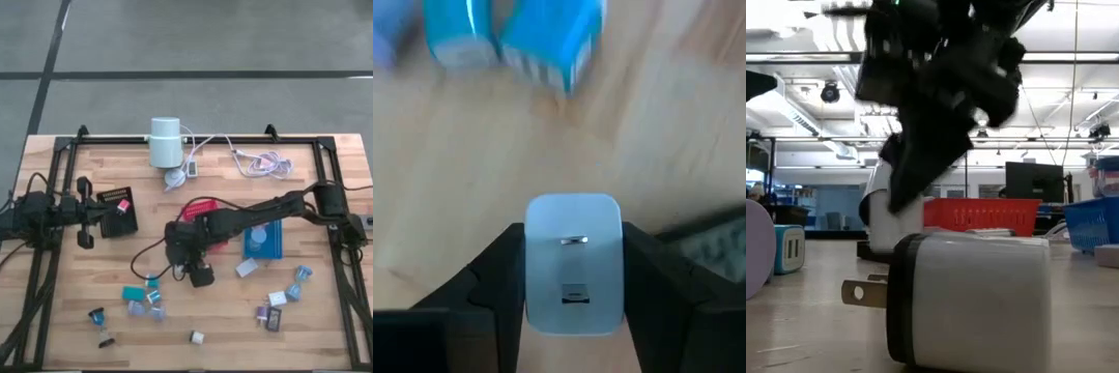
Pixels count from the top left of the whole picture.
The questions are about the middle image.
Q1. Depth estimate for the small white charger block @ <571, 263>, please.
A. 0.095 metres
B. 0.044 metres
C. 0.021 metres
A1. A

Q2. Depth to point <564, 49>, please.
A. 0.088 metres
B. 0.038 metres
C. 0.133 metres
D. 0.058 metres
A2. C

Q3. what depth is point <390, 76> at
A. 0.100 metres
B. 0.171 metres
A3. B

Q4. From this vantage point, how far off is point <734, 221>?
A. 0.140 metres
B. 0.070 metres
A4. A

